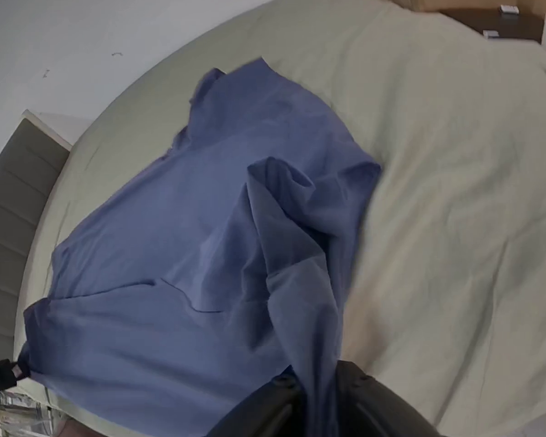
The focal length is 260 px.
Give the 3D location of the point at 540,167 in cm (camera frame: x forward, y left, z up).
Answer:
(13.8, -22.2, 5.7)

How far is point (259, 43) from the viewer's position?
484 millimetres

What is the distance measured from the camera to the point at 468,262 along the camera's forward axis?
138 mm

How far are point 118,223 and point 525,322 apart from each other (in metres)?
0.493

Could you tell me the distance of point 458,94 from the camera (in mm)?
211

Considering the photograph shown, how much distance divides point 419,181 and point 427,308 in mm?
102

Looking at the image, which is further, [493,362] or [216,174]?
[216,174]

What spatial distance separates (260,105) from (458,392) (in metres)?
0.364

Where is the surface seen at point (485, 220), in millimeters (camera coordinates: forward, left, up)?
(145, -152, 4)

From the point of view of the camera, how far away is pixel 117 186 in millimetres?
434

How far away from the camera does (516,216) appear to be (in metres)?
0.134

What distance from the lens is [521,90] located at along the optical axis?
18.0 cm

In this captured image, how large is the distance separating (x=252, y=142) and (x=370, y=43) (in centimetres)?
24.3

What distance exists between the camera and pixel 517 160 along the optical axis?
15.1 cm

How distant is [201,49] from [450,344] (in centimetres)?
88.6

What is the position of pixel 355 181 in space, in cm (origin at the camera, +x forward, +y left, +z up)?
(20.8, -6.8, 3.3)

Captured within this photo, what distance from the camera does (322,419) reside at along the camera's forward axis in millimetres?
73

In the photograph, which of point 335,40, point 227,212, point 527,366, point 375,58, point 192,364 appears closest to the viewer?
point 527,366

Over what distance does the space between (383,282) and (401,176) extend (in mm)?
92

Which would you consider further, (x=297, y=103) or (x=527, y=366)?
(x=297, y=103)

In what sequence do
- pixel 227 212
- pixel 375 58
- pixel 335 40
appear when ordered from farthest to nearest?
1. pixel 335 40
2. pixel 375 58
3. pixel 227 212

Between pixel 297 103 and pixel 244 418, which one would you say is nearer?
pixel 244 418

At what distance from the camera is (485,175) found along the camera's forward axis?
160 mm
